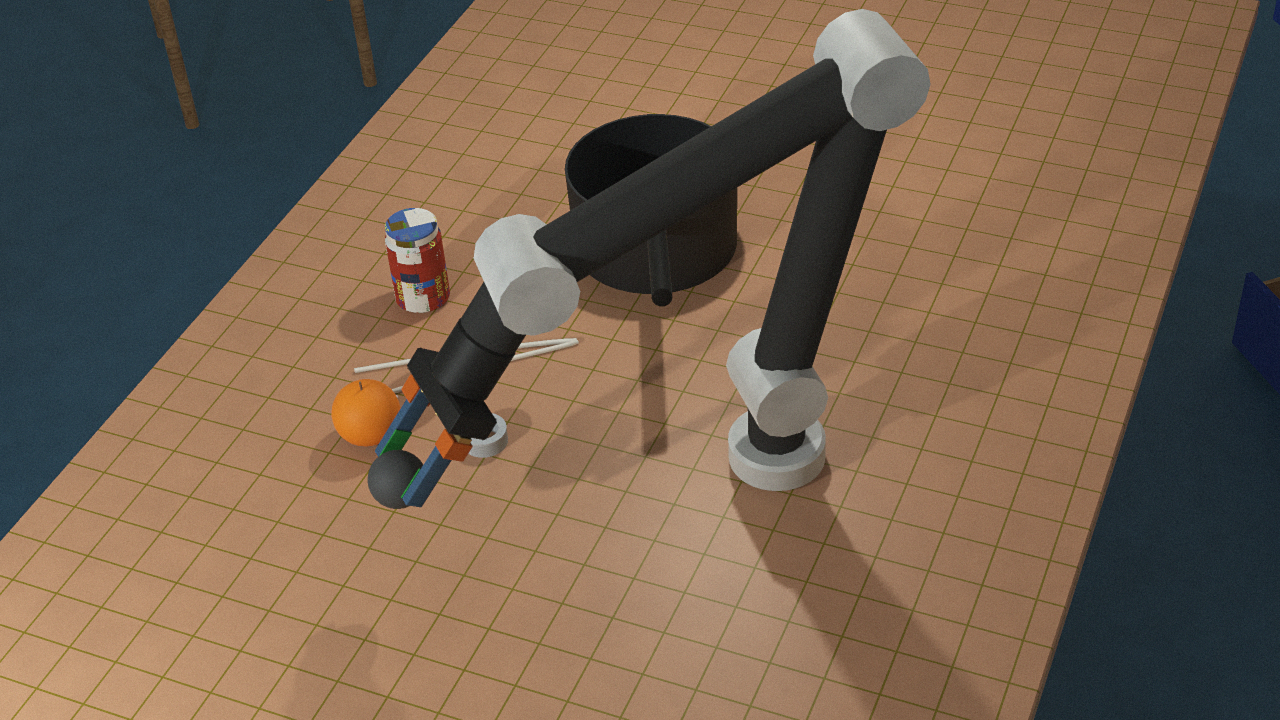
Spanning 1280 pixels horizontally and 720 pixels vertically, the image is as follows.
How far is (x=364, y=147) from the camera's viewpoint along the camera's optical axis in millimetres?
2433

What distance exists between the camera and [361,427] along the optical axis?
197.7cm

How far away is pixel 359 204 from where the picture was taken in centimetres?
234.3

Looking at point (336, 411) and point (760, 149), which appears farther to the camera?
point (336, 411)

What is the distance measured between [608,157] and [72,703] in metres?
0.899

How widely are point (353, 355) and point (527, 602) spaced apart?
0.431 meters

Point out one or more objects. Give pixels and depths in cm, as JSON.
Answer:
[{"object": "ball", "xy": [392, 477], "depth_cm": 178.4}]

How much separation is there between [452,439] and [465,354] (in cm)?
8.1

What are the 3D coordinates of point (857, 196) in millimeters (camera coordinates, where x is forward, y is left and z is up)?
(1743, -200, 151)

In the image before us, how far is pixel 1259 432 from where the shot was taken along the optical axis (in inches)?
121.99

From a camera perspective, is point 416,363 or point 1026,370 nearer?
point 416,363

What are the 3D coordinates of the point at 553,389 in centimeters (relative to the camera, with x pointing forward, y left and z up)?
(207.2, 9.5, -3.2)

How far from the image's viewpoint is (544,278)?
1.679 meters

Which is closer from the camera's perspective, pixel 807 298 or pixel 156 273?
pixel 807 298

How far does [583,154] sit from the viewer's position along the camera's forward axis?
2.235m

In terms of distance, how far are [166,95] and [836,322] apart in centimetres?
230.6

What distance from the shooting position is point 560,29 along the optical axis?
8.598 feet

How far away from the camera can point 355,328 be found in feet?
7.107
